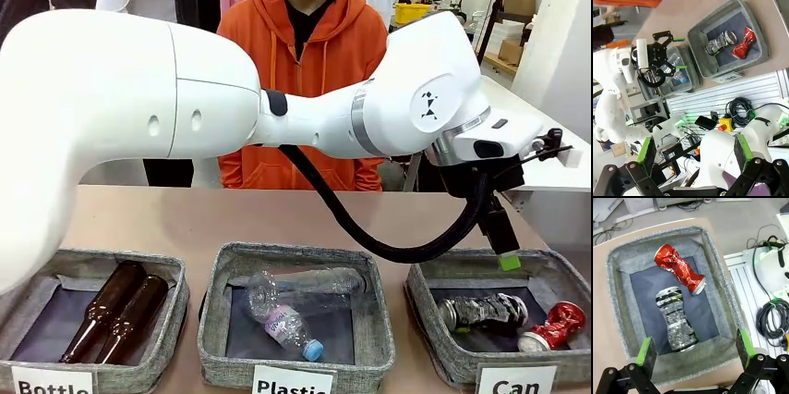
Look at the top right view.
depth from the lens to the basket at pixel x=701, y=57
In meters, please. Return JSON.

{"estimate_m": 0.625}

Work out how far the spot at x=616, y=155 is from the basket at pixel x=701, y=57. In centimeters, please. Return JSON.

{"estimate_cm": 320.3}

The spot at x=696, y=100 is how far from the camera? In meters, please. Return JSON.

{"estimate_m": 1.037}

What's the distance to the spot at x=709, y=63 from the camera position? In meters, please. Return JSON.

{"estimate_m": 0.641}

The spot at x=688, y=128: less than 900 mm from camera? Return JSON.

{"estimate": false}

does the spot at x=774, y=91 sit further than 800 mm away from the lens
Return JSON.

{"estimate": false}

